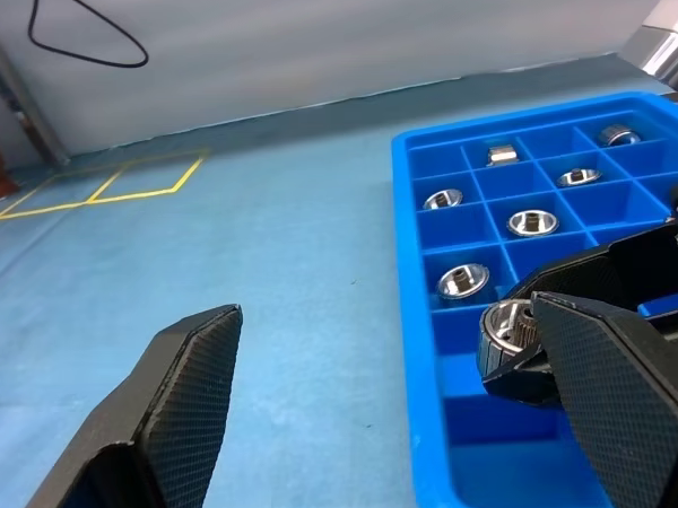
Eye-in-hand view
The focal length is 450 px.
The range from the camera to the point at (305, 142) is 22in.
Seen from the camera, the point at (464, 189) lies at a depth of 14in.
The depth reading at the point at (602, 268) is 7in.
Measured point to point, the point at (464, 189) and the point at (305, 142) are 10in apart.
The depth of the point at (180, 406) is 3in.
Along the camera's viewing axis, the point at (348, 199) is 16in out.
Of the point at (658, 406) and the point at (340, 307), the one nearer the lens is the point at (658, 406).
